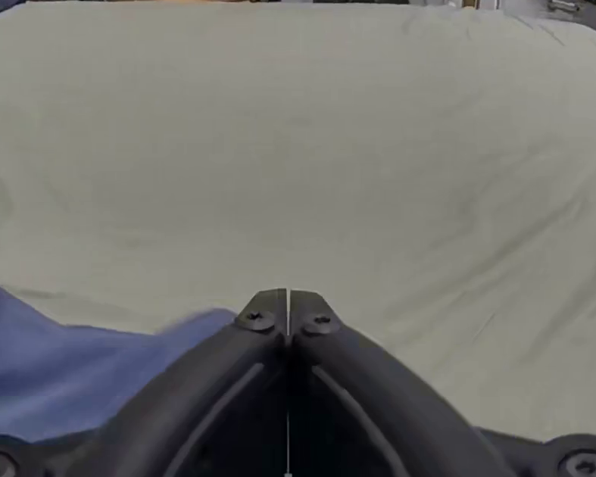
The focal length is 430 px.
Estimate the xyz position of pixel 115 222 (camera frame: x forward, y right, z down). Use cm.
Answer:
(35.7, -15.8, -0.7)

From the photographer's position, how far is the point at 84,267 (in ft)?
1.045

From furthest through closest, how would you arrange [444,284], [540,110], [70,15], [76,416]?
1. [70,15]
2. [540,110]
3. [444,284]
4. [76,416]

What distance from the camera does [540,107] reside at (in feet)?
1.774

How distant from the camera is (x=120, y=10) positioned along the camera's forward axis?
0.913m

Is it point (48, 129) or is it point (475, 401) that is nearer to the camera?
point (475, 401)

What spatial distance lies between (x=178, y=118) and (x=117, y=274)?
0.249 m

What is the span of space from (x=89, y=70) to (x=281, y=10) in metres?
0.503

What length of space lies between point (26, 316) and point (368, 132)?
389 mm

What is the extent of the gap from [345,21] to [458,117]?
44.8 centimetres

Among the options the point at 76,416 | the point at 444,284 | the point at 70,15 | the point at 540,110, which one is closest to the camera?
the point at 76,416

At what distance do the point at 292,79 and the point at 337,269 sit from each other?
0.362 metres

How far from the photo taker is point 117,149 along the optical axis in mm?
440

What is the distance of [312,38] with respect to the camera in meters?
0.740

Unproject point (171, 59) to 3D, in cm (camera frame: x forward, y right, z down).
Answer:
(64.0, -21.0, -28.5)

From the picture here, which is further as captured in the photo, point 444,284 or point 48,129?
point 48,129

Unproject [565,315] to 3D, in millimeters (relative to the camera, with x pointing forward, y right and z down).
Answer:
(291, 199, 71)

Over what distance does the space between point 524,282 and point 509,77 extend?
0.445 m

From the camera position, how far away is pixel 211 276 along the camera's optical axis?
32.3 cm

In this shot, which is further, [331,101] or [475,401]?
[331,101]

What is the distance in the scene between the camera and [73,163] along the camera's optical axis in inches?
16.39

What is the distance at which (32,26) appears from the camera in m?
0.795

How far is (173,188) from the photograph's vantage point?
39.8 centimetres
